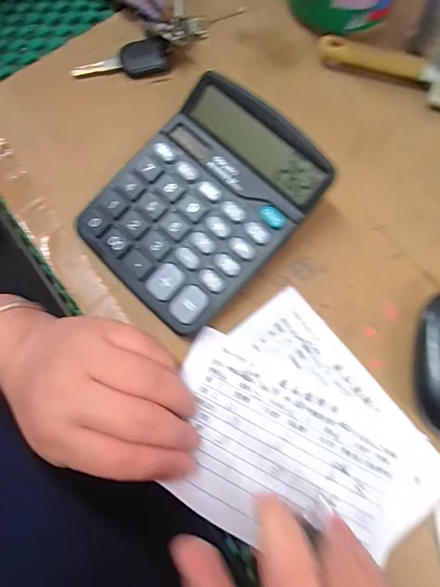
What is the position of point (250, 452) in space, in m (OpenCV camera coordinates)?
(0.019, 0.095, 0.232)

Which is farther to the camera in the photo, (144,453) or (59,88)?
(59,88)

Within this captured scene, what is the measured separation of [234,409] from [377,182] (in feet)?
0.62

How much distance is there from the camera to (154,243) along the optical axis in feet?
0.81

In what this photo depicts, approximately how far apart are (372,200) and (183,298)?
0.15m

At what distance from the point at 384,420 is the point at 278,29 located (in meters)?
0.32

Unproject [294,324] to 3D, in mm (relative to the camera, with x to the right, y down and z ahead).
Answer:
(50, 20, 249)

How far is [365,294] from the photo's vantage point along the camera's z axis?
0.25 metres

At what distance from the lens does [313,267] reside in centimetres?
25.6

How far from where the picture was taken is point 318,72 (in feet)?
0.97

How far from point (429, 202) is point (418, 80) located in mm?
101

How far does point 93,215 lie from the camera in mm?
258

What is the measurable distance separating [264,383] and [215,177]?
137 millimetres

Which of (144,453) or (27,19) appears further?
(27,19)

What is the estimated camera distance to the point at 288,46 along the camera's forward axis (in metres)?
0.31

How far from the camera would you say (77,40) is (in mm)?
313

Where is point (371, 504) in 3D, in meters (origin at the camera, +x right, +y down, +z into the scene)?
(0.087, 0.121, 0.219)

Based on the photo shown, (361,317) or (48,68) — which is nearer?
(361,317)

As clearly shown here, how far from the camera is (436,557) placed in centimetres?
21.2

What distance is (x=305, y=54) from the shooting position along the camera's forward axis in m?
0.30

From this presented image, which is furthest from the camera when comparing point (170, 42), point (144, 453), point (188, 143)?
point (170, 42)

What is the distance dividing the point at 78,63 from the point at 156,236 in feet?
0.58

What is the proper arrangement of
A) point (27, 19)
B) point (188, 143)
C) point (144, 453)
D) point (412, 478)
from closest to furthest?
1. point (144, 453)
2. point (412, 478)
3. point (188, 143)
4. point (27, 19)
